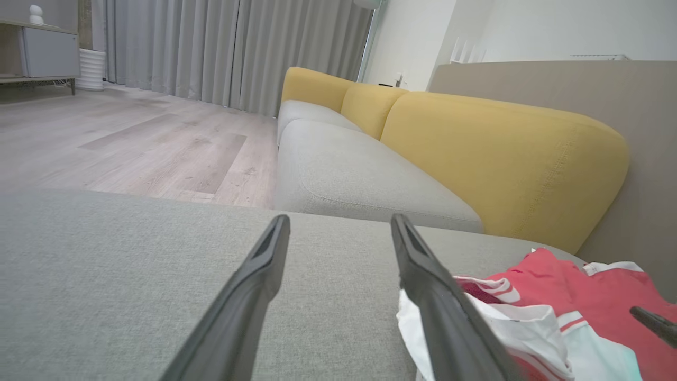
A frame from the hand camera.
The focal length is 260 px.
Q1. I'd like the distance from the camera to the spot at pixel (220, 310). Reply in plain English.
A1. The z-distance from the camera to the spot at pixel (220, 310) is 64 mm.

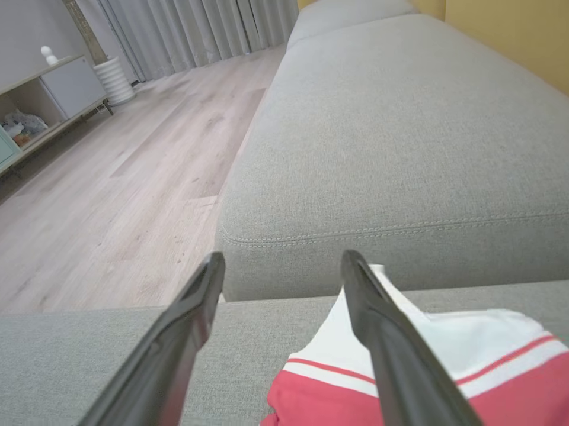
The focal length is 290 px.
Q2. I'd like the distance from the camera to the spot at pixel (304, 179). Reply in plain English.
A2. The z-distance from the camera to the spot at pixel (304, 179) is 409 mm.

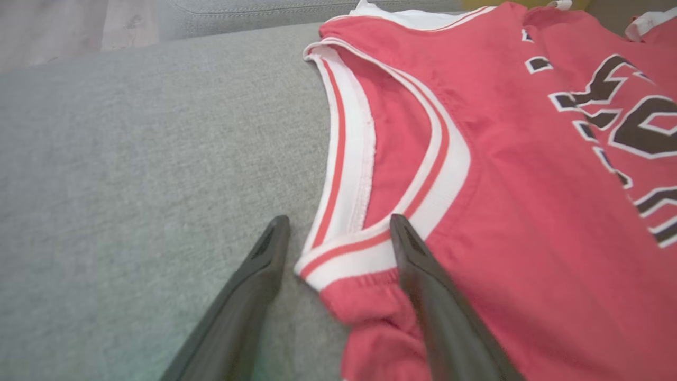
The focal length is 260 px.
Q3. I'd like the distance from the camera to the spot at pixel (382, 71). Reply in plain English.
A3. The z-distance from the camera to the spot at pixel (382, 71) is 164 mm.

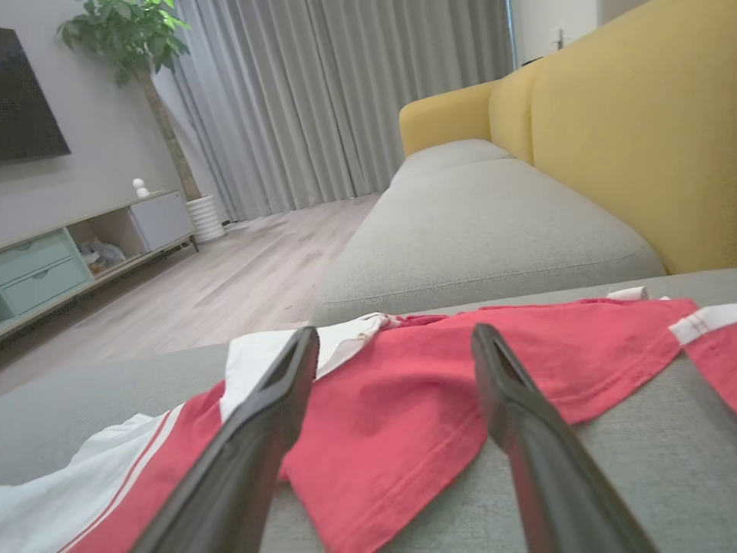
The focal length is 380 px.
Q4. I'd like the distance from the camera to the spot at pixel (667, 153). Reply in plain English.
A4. The z-distance from the camera to the spot at pixel (667, 153) is 523 mm.

